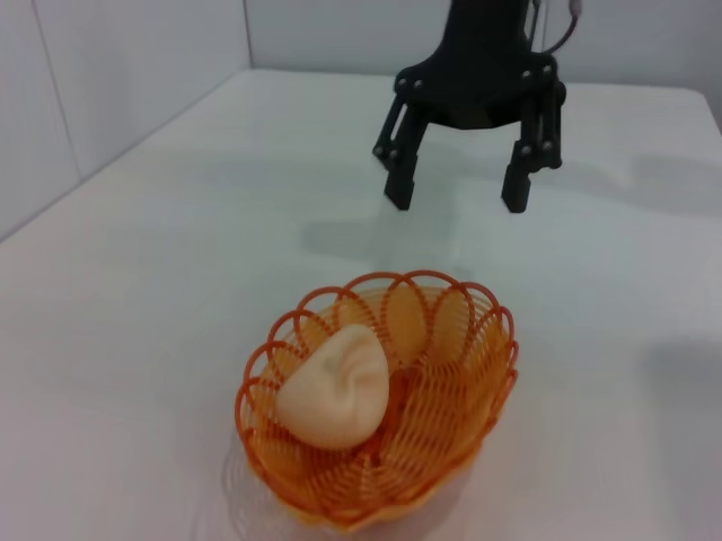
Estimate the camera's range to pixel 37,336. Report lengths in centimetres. 45.4
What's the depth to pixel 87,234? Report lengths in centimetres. 56.5
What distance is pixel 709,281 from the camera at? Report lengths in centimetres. 48.6
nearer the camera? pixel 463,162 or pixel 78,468 pixel 78,468
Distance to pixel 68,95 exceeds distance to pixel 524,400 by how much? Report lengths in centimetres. 21.2
